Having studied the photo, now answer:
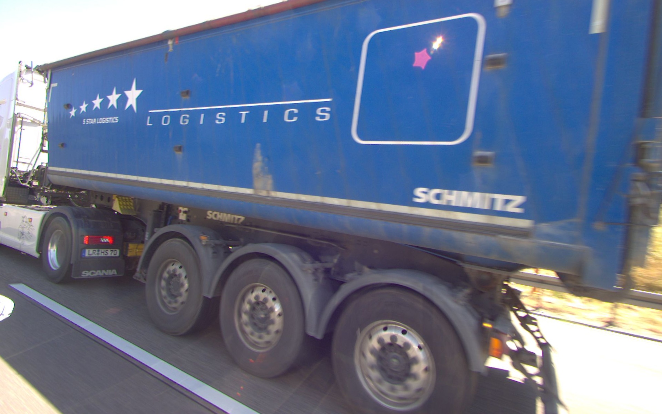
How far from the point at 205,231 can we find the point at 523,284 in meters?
3.38

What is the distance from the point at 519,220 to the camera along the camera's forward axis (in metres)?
1.96

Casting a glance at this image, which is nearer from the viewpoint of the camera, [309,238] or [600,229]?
[600,229]

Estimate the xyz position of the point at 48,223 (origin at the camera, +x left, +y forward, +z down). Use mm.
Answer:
(4438, 5307, 100)

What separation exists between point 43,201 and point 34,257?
1.61 metres

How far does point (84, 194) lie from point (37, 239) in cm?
109

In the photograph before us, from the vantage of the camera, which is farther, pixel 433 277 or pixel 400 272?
pixel 400 272

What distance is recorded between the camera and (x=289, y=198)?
116 inches

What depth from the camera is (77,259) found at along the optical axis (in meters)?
4.81

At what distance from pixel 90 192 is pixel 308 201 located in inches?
181

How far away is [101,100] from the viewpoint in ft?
15.4

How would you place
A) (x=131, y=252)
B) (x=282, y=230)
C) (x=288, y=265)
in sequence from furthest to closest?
1. (x=131, y=252)
2. (x=282, y=230)
3. (x=288, y=265)

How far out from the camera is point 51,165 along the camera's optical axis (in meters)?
6.57

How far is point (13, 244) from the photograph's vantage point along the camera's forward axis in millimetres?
6036

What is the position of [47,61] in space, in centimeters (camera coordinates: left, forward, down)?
(543, 648, -283)

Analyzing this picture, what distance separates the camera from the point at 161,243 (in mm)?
4958

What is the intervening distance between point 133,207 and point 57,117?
2.85 metres

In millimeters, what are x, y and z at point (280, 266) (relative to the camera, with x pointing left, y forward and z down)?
(479, 3116, 445)

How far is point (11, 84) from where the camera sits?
7.01m

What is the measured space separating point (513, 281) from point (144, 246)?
14.4ft

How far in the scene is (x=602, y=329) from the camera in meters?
6.92

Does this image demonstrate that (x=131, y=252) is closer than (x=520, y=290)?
No

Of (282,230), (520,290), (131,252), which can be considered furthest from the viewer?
(131,252)
